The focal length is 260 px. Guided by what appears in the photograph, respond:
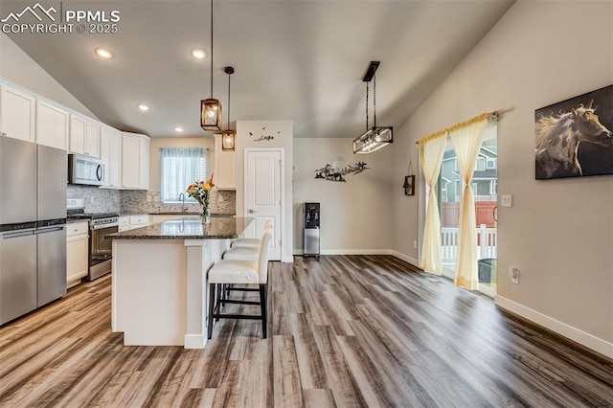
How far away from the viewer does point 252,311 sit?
277 centimetres

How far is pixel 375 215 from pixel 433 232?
5.78 ft

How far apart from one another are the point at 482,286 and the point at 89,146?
5998mm

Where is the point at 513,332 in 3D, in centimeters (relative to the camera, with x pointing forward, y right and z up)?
(231, 183, -114)

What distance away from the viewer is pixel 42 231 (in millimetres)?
2768

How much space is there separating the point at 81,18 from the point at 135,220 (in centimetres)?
303

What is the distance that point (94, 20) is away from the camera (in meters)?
2.92

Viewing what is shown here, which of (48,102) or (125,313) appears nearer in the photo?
(125,313)

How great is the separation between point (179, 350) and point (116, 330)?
22.5 inches

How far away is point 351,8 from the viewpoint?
8.79 ft

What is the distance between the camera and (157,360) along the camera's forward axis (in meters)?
1.90

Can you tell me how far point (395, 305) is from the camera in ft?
9.66

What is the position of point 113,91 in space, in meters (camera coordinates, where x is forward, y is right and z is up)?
(4.02, -2.97, 1.73)

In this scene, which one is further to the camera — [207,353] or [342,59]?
[342,59]

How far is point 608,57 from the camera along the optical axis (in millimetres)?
1973

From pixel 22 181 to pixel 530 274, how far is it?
5073 mm

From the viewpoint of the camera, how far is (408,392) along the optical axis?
160 cm

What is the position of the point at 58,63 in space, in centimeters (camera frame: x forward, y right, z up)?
(350, -332, 188)

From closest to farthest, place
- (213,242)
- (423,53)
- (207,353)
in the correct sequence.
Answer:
(207,353), (213,242), (423,53)

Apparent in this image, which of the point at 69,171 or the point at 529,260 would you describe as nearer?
the point at 529,260

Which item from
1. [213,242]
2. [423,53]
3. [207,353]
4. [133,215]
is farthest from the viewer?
[133,215]

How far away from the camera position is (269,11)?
274 centimetres

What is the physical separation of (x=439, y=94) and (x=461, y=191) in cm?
156
